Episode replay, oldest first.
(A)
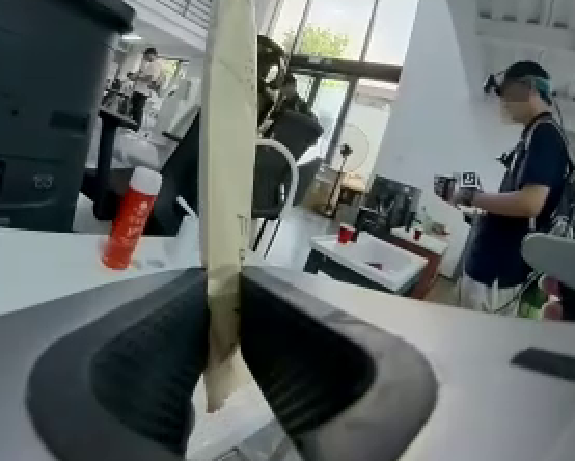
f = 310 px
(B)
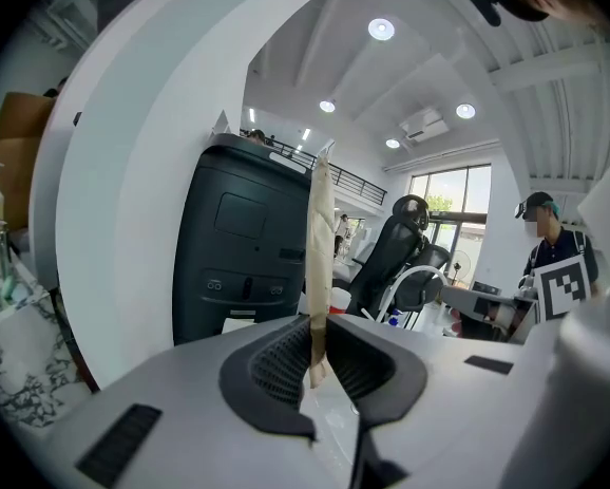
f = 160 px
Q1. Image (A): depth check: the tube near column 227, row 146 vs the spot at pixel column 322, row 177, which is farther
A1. The spot at pixel column 322, row 177

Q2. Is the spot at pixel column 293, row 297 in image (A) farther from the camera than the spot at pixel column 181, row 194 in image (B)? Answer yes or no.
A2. No

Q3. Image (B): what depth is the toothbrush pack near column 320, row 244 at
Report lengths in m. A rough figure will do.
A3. 0.1 m

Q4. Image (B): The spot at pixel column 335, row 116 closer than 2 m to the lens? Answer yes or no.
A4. No

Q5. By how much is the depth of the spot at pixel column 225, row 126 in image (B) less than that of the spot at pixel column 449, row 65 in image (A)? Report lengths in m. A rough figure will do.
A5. 2.2 m

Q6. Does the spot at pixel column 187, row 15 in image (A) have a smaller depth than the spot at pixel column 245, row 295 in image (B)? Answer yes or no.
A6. No

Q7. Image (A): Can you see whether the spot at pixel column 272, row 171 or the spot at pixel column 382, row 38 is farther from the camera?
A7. The spot at pixel column 382, row 38

